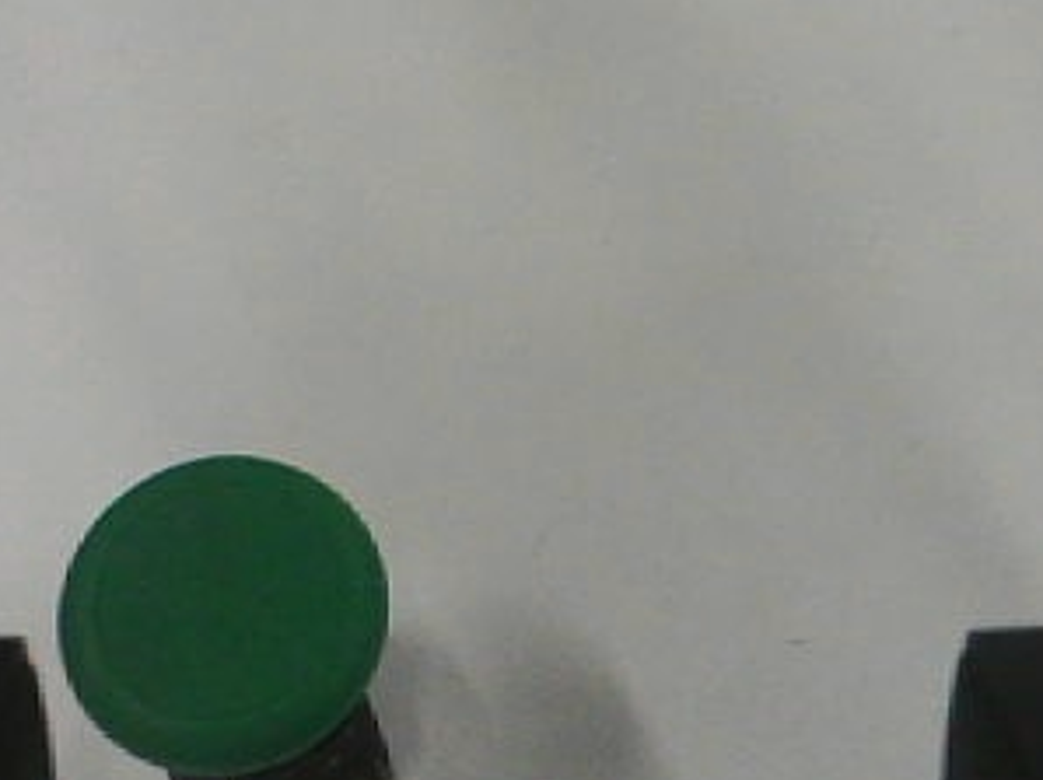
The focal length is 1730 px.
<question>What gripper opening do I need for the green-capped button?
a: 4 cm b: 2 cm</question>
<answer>a: 4 cm</answer>
